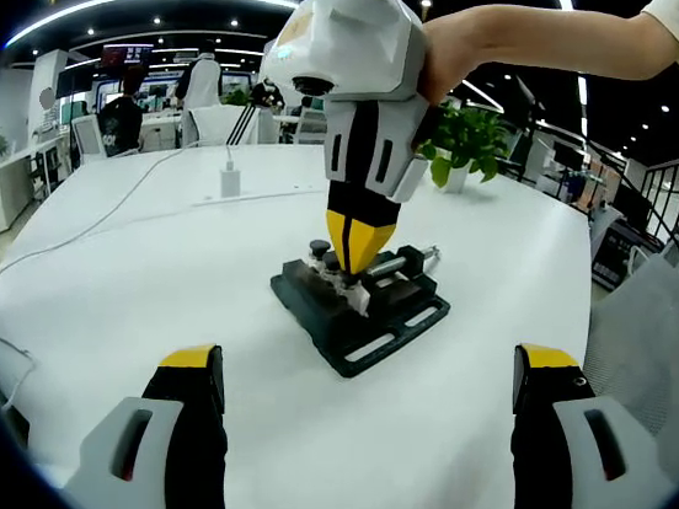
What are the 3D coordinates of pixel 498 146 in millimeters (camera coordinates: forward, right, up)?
(636, 482, 326)

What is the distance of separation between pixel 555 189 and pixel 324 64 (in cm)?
520.2

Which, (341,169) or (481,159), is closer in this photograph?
(341,169)

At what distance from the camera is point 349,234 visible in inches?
7.05

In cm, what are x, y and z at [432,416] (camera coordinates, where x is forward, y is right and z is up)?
(15.8, 6.6, -12.3)

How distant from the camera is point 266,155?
824mm

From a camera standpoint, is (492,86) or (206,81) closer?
(206,81)

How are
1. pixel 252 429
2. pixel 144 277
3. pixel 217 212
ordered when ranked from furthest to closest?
pixel 217 212 > pixel 144 277 > pixel 252 429

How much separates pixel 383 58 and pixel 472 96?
20.825ft

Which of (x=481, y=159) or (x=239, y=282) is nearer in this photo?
(x=239, y=282)

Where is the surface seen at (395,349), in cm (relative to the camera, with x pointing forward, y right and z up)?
(21.3, 4.7, -8.4)

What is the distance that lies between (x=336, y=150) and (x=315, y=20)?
10.2cm

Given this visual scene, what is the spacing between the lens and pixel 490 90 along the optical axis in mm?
4183

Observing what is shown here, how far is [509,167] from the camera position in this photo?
1636mm

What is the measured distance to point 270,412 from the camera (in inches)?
5.96

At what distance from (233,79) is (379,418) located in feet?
20.417

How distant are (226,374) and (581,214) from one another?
6.239ft

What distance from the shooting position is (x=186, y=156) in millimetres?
722

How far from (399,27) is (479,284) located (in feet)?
1.066

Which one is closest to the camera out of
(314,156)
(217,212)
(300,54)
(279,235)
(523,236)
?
(300,54)

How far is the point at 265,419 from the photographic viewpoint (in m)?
0.146

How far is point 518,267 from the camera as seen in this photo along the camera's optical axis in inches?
14.93

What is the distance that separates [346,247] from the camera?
19.3 centimetres
